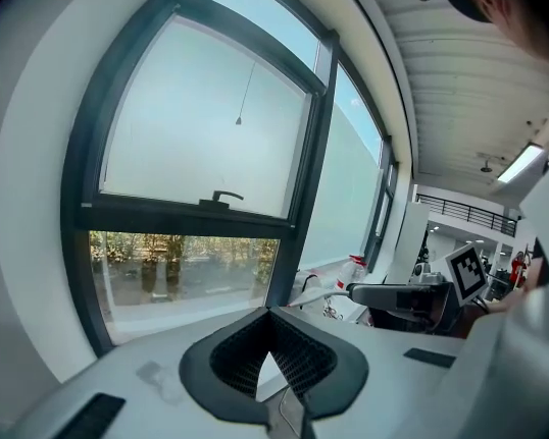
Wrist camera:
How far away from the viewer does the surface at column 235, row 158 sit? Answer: It's 61 cm away.
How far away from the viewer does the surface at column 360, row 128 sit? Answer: It's 139 cm away.
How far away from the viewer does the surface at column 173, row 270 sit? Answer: It's 57 cm away.
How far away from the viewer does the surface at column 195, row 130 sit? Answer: It's 48 cm away.
